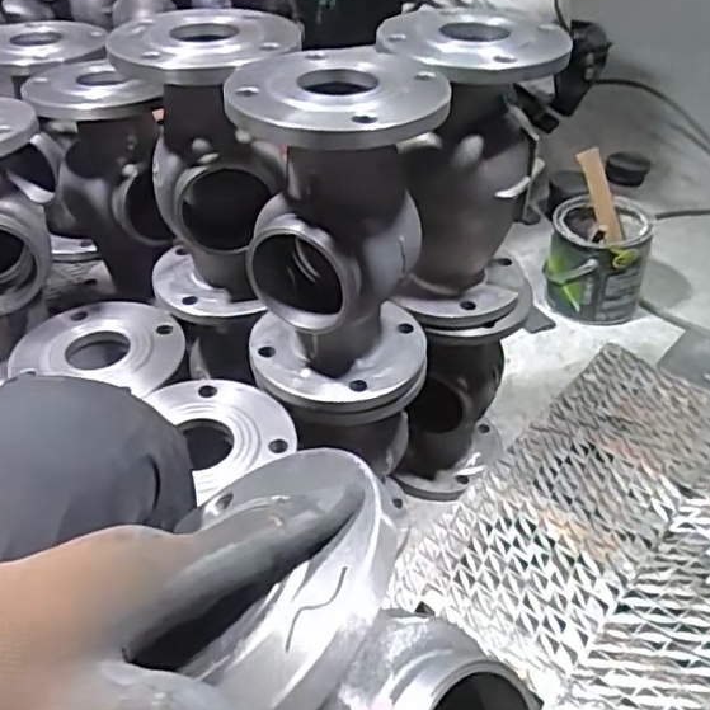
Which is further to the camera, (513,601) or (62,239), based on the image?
(62,239)

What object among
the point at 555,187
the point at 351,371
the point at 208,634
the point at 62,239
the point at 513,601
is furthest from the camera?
the point at 555,187

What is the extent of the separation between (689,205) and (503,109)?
1.09 metres

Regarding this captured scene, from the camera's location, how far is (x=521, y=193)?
735mm

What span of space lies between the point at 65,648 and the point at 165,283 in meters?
0.60

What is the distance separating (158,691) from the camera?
0.793 feet

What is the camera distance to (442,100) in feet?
1.83

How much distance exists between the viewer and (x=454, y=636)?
0.37 metres

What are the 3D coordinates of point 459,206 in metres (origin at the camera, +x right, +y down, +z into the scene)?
(0.102, -0.146, 0.723)

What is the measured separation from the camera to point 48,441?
34.5 cm

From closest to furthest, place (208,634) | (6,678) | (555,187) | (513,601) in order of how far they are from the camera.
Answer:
1. (6,678)
2. (208,634)
3. (513,601)
4. (555,187)

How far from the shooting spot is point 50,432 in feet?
1.14

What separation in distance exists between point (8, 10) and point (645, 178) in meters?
1.41

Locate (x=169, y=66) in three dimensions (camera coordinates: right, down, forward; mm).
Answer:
(-162, -251, 636)

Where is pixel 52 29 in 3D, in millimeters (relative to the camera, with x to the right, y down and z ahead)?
(-401, -432, 965)

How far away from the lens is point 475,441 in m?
1.02

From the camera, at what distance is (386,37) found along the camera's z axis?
719 mm

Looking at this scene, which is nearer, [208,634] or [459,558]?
[208,634]

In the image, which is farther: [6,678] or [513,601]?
[513,601]

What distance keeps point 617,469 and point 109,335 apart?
54.8 centimetres

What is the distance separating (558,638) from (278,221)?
0.42 m

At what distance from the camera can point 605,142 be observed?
187.7 centimetres

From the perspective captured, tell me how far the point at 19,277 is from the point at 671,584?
702mm
